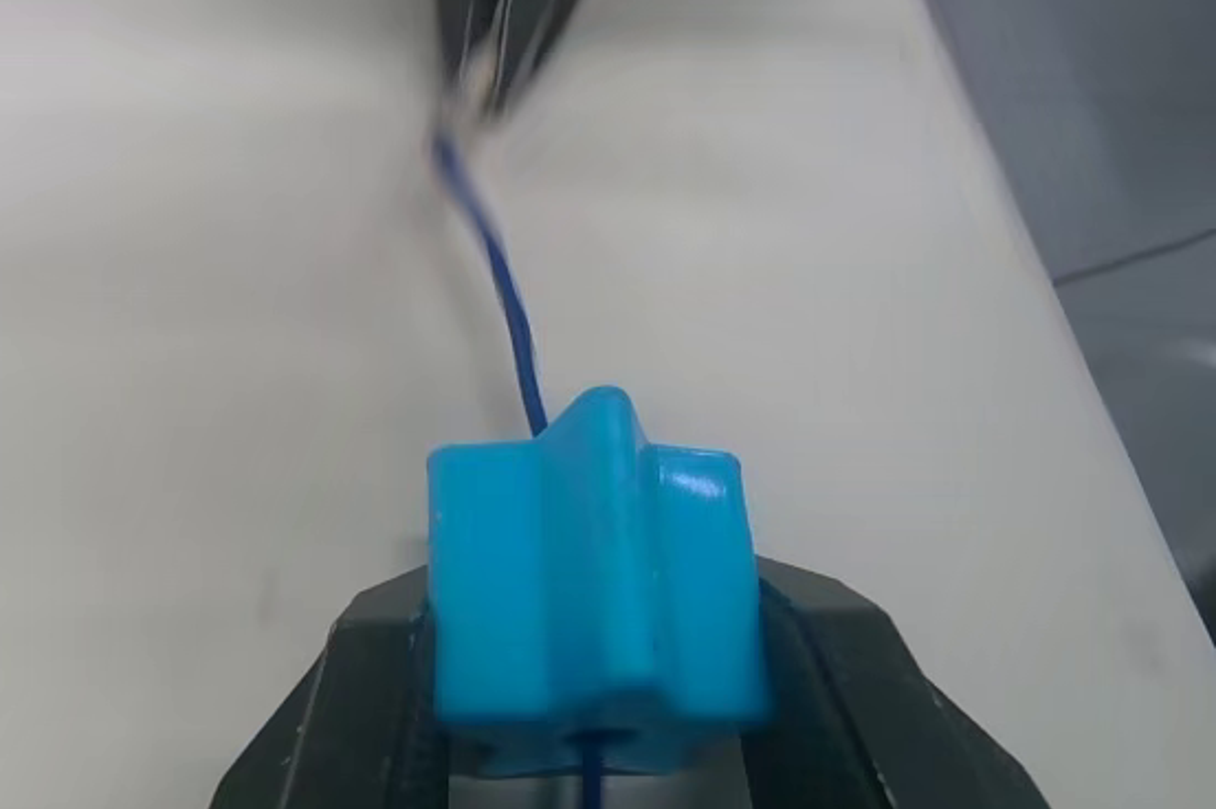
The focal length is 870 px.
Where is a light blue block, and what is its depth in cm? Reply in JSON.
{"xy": [592, 566], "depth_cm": 7.7}
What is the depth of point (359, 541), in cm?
11.3
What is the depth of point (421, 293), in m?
0.131
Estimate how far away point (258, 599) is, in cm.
10.9
